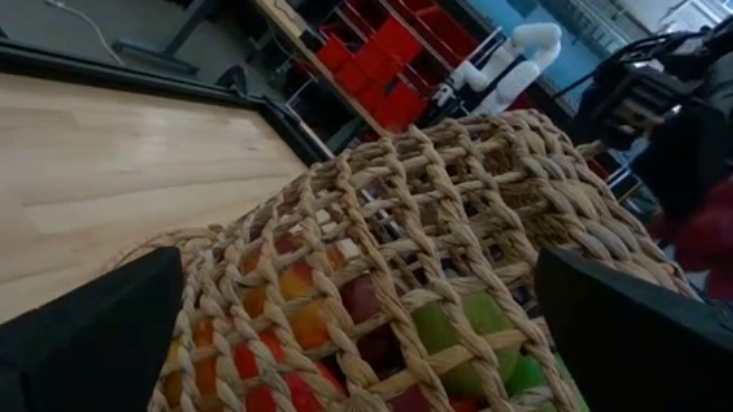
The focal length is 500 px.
- What's the camera's distance to the spot at (x=28, y=254)? Measure in mm. Digits only.
= 269
- quick q: the spot at (x=456, y=37) farther from cam than the spot at (x=347, y=112)? Yes or no?
= Yes.
- What is the depth value of the spot at (x=730, y=181)? Measure in mm. Digits only.
= 317
- Checking: how far is the spot at (x=146, y=222) from my camera right now? Measure in mm. Digits only.
= 373
